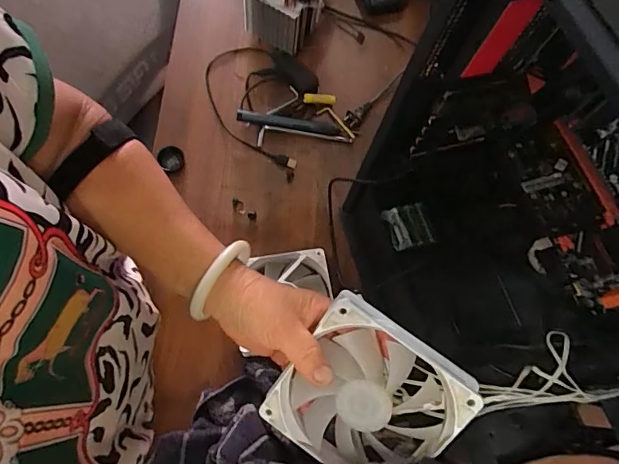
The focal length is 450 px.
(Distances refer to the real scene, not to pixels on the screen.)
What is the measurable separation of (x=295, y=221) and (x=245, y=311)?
0.291 metres

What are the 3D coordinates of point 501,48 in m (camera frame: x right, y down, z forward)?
(0.137, -0.132, 0.326)

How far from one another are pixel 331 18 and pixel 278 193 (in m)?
0.334

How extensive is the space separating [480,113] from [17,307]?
0.426 meters

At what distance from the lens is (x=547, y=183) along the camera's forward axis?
1.371 ft

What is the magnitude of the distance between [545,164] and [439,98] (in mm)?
113

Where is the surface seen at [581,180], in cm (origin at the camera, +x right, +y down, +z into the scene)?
(24.4, -4.7, 42.1)

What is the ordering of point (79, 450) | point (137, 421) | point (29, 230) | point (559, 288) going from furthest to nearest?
point (559, 288) → point (137, 421) → point (79, 450) → point (29, 230)

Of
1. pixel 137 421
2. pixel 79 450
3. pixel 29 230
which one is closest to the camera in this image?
pixel 29 230

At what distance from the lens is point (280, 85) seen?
0.691m

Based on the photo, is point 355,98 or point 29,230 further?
point 355,98

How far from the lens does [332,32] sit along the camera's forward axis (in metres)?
0.738

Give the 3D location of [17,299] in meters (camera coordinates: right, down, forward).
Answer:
(-0.152, 0.035, 0.223)

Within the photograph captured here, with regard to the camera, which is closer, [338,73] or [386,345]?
[386,345]

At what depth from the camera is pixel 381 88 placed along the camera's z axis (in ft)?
2.307

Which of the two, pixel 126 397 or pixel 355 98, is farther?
pixel 355 98

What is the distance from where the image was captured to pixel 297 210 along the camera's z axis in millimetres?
632

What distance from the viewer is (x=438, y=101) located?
443 mm

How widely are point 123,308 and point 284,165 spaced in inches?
14.22

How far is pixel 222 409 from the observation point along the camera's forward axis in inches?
20.91

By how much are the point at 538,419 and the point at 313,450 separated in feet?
1.136

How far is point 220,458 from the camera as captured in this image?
47.0 cm

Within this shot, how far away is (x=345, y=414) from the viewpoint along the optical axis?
347mm
